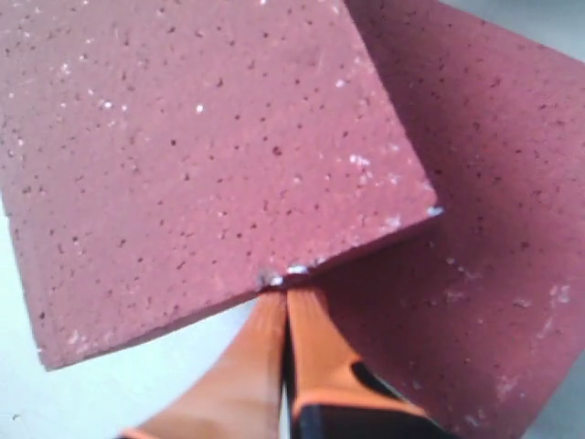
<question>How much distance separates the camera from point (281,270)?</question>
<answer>About 111 mm.</answer>
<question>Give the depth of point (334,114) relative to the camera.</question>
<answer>The camera is 112 mm from point (334,114).</answer>
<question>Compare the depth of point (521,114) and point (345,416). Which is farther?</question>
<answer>Point (521,114) is deeper.</answer>
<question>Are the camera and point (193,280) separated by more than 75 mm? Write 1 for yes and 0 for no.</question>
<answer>1</answer>
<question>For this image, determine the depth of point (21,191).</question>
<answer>Roughly 138 mm.</answer>
